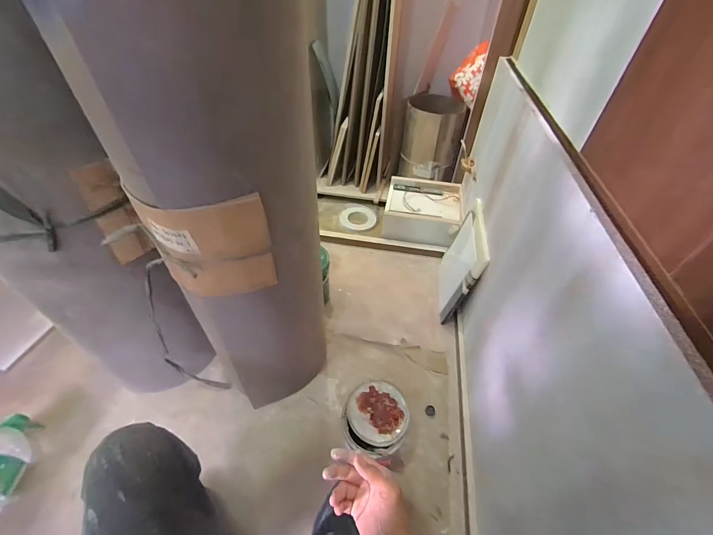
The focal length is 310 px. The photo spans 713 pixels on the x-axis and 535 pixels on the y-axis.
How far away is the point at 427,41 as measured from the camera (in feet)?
6.724

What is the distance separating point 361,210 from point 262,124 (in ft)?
5.908

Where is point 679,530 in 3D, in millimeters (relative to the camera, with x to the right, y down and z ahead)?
(299, 243, 289)

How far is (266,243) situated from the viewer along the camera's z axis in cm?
56.2

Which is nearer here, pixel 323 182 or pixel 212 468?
pixel 212 468

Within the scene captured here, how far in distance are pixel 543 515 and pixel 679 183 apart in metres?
0.498

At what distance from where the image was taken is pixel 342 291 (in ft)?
4.285

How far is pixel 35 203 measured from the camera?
522 millimetres

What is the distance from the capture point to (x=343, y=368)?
3.502ft

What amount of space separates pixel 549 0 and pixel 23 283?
1.452 meters

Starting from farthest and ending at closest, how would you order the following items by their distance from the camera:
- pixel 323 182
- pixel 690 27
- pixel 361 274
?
1. pixel 323 182
2. pixel 361 274
3. pixel 690 27

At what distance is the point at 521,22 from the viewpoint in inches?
44.79

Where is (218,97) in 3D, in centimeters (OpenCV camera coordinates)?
(-17.8, -22.0, 40.7)

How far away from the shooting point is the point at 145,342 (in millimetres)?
796

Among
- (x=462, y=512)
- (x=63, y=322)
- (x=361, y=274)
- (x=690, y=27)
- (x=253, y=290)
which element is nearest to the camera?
(x=690, y=27)

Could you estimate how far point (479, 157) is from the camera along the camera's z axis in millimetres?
1278

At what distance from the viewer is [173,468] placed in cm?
50.4

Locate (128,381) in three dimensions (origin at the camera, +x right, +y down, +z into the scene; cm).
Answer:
(-62.0, 30.8, 85.2)

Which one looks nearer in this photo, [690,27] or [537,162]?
[690,27]

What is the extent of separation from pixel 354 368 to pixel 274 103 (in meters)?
0.849

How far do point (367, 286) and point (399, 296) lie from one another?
14.0cm

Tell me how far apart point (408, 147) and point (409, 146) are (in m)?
0.011
